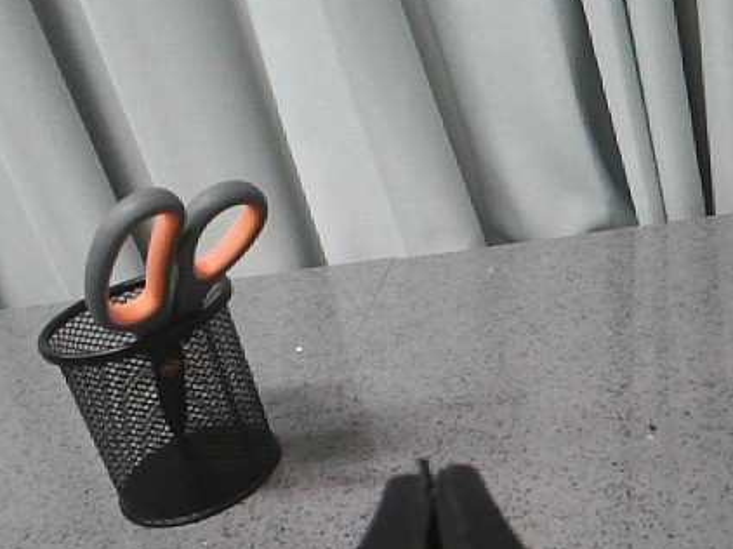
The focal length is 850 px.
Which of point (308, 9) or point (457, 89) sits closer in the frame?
point (308, 9)

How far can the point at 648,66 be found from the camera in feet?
1.86

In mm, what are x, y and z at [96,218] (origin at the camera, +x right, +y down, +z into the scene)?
(-216, -45, 710)

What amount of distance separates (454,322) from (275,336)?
0.413 feet

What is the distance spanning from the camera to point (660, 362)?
1.410 ft

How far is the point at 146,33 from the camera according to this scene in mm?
629

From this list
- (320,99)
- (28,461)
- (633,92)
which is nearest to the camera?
(28,461)

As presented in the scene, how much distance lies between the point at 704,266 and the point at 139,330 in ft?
1.12

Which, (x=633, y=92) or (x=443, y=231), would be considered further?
(x=443, y=231)

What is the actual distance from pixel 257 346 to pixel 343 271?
0.11m

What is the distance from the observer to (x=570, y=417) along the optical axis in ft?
1.33

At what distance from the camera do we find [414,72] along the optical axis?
0.60 metres

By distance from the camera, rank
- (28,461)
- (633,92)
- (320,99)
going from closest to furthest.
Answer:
(28,461), (633,92), (320,99)

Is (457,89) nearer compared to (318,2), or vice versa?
(318,2)

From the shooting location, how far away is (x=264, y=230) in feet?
2.25

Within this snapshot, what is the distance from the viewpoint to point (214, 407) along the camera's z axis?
402mm

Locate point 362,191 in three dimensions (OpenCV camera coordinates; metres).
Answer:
(-0.003, -0.062, 0.640)

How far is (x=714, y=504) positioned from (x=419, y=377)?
0.19 metres

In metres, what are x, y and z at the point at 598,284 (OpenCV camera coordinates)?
(0.147, 0.006, 0.529)

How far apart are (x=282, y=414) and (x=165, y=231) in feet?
0.58

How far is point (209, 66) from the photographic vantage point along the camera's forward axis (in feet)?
2.10

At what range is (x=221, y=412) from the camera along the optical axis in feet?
1.33

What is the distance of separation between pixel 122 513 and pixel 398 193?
0.996 ft
